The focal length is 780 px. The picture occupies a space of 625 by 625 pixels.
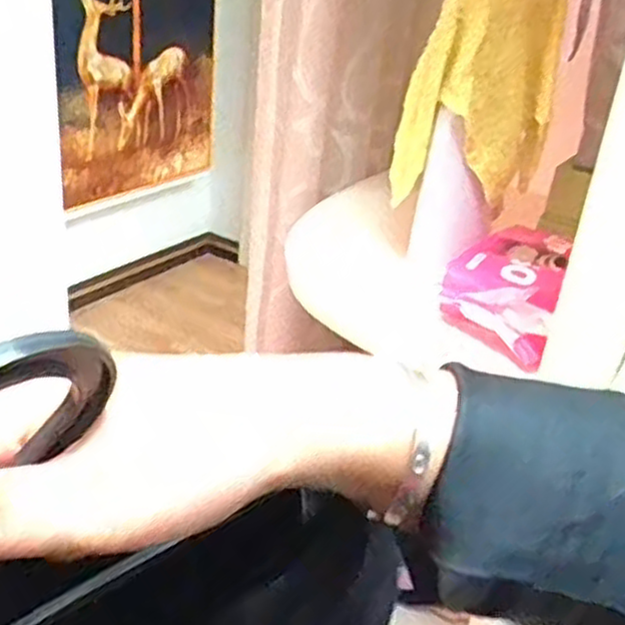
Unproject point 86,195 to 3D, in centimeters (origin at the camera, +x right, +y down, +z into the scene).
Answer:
(-73.4, -37.9, 253.3)

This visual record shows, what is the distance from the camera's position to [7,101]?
176.6 cm

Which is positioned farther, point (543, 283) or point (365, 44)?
point (365, 44)

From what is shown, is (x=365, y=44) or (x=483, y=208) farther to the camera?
(x=365, y=44)

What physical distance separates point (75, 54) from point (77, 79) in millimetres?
83

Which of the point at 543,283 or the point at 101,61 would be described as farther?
the point at 101,61

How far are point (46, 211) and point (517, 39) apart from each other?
153.5 cm

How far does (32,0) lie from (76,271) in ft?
2.339

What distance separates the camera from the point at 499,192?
705 mm

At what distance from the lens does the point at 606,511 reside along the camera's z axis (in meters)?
0.252

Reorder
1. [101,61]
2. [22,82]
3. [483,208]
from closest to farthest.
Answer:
[483,208]
[22,82]
[101,61]

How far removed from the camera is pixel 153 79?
2.551 metres

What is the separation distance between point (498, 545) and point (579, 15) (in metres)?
0.656

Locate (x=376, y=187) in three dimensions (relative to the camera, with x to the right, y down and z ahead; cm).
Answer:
(6.1, -12.0, 75.5)

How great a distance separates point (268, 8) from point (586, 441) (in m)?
0.751

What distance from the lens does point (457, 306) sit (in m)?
0.640

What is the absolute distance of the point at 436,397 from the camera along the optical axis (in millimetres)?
256

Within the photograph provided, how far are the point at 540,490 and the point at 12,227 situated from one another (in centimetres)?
185.4

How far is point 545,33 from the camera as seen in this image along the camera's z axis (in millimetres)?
627

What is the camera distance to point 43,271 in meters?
2.007

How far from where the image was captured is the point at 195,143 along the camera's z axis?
286.2cm

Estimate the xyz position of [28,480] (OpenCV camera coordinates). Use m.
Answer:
(-0.078, 0.046, 0.214)

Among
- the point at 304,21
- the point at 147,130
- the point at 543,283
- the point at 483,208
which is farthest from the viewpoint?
the point at 147,130
